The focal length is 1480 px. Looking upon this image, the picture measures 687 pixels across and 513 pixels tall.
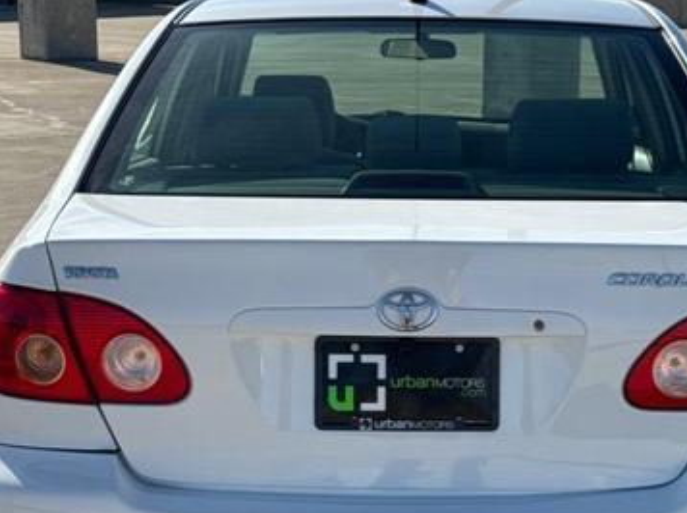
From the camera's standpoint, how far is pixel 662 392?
113 inches

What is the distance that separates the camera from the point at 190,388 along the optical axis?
113 inches

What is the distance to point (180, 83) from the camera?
13.1 feet

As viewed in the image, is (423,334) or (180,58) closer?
(423,334)

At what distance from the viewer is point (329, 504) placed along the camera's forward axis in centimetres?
282

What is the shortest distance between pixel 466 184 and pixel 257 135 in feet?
1.86

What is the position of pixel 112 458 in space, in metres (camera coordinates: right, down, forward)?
(-0.45, 0.40, 2.91)

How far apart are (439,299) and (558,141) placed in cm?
102

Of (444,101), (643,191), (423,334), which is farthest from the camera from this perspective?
(444,101)

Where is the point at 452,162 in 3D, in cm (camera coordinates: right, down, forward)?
(27, -23, 372)

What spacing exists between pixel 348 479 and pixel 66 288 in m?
0.67

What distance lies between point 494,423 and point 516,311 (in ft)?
0.73

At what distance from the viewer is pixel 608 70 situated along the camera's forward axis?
177 inches

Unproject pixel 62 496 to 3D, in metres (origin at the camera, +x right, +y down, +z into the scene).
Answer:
(-0.54, 0.46, 2.85)

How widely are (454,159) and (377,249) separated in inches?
36.6

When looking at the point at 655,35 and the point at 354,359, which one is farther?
the point at 655,35

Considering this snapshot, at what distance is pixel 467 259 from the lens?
2840mm

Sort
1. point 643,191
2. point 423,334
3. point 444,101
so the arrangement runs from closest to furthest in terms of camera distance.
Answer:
1. point 423,334
2. point 643,191
3. point 444,101

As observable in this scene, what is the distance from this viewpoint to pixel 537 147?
3.69m

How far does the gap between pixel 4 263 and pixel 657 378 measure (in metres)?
1.35

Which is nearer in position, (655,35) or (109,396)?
(109,396)

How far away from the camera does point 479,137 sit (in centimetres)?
408

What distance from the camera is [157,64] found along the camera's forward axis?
12.9 feet
